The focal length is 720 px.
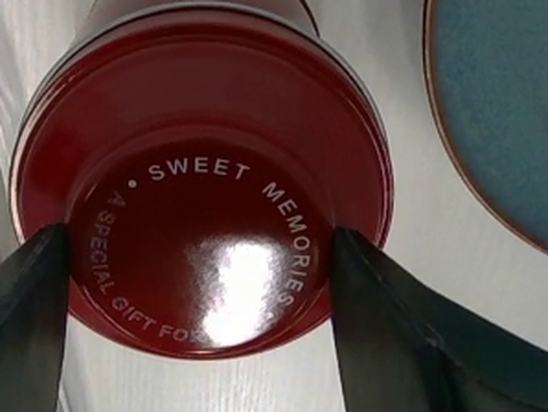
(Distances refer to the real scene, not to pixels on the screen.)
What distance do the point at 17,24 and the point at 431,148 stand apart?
0.159m

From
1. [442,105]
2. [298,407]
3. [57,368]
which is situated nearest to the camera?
[57,368]

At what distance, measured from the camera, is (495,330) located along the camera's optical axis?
0.095 metres

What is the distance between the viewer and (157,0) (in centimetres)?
17.3

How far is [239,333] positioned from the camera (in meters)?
0.154

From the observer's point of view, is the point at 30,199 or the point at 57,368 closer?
the point at 57,368

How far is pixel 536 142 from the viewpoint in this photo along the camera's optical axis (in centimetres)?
25.7

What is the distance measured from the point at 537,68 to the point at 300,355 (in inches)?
6.28

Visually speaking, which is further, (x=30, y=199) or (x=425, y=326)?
(x=30, y=199)

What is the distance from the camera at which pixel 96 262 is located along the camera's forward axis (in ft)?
0.469

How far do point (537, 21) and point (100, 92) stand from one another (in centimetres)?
16.2

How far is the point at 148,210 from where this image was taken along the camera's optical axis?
137 millimetres

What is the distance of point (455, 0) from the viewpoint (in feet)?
0.723

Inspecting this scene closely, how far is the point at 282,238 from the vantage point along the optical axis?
5.59 inches

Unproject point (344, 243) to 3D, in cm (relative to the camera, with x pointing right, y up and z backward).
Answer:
(1.3, -0.7, -13.6)

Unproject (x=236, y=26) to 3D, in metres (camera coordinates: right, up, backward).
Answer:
(-0.008, 0.035, -0.140)

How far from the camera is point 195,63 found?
0.447 ft

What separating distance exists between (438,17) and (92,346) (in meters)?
0.205

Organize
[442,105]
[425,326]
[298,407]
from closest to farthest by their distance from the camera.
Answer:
[425,326]
[442,105]
[298,407]

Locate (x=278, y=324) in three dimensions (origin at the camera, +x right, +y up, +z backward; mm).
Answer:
(1, -24, -153)

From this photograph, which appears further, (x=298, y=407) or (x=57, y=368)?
(x=298, y=407)

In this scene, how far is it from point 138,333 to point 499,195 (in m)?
0.151

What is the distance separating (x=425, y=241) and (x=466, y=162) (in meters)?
0.060
